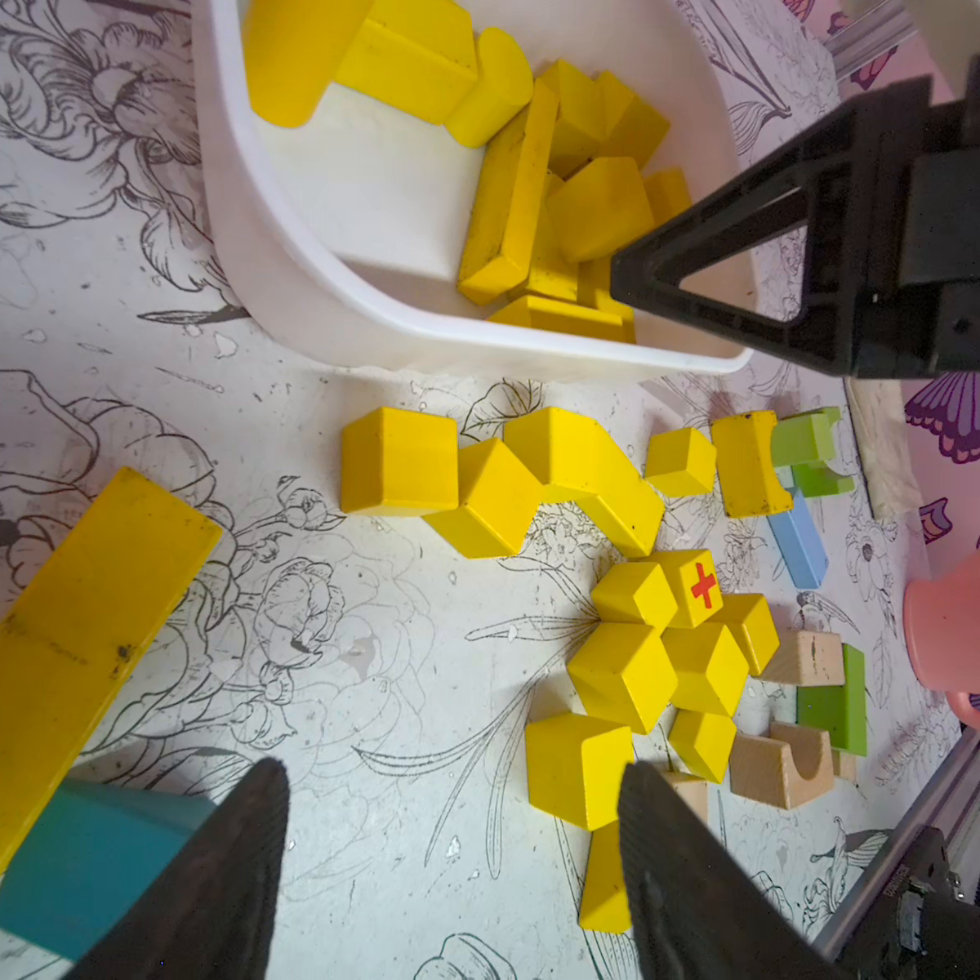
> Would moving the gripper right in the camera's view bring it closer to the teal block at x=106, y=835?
no
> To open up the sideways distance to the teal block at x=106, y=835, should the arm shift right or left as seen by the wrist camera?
right
